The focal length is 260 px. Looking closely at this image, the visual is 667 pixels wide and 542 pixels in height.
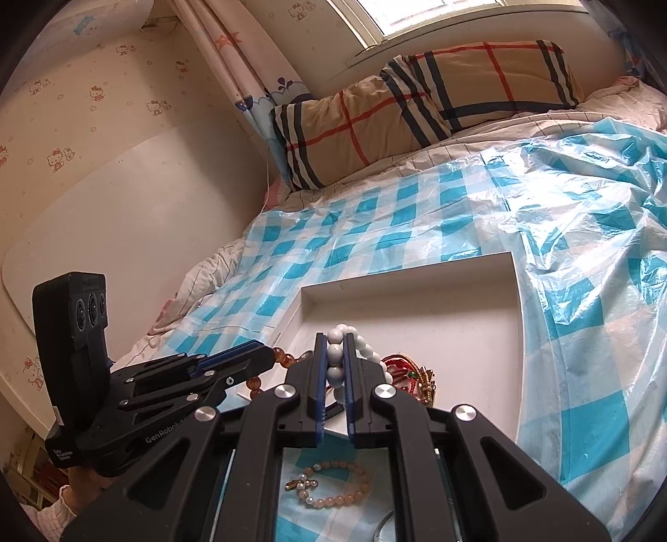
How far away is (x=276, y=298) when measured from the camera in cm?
48.9

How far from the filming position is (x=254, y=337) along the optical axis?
41.4cm

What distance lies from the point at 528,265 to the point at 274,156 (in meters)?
1.01

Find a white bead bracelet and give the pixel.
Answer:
(337, 355)

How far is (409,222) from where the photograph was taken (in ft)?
1.51

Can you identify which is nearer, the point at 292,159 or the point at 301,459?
the point at 301,459

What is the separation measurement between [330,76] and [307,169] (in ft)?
1.46

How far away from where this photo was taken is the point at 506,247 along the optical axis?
24.6 cm

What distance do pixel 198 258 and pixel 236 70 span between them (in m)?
0.83

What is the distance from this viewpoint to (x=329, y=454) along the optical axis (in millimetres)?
194

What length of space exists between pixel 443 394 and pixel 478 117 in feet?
2.66

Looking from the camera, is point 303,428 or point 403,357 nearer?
point 303,428

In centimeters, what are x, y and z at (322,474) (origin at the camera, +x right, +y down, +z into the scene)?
(-1.1, 17.3, 17.9)

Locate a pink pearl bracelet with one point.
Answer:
(333,483)

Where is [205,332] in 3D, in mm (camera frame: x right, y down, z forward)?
(-283, 114, 503)

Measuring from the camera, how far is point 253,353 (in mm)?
163

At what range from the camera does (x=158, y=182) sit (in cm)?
79.8

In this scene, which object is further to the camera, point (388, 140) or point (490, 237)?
point (388, 140)

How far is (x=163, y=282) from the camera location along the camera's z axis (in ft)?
2.63
